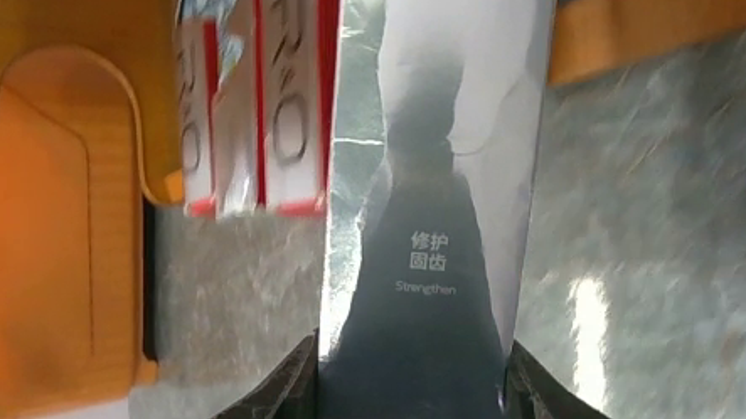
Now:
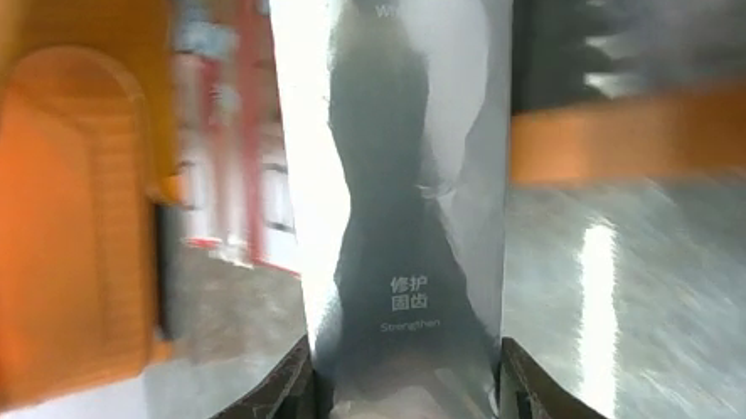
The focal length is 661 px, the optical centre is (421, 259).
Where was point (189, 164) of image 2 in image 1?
[190, 127]
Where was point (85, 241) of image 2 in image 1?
[75, 252]
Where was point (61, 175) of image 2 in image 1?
[54, 183]
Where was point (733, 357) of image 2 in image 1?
[744, 233]
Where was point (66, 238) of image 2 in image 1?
[56, 247]
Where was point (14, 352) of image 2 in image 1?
out of view
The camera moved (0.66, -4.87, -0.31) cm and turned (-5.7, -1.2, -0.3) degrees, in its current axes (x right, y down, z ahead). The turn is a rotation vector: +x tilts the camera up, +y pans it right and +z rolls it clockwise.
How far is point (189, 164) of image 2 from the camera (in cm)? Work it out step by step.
In image 1: (190, 127)
Lens distortion: small
Without the rotation = (190, 127) rotated by (5.7, 1.2, 0.3) degrees = (201, 57)
Parallax in y = 57 - 164 = -107 px
Pixels from centre = 57 - 259 = -202 px
Depth = (focal length * move down - pixels from centre * move ahead) / parallax = (661 * (-4.87) - (-202) * (-0.31)) / (-107) = (-3219.07 - 62.62) / (-107) = -3281.69 / (-107) = 30.7 cm
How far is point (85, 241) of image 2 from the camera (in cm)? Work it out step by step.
In image 1: (75, 252)
Lens distortion: small
Without the rotation = (75, 252) rotated by (5.7, 1.2, 0.3) degrees = (91, 185)
Parallax in y = 185 - 241 = -56 px
Pixels from centre = 185 - 259 = -74 px
Depth = (focal length * move down - pixels from centre * move ahead) / parallax = (661 * (-4.87) - (-74) * (-0.31)) / (-56) = (-3219.07 - 22.94) / (-56) = -3242.01 / (-56) = 57.9 cm
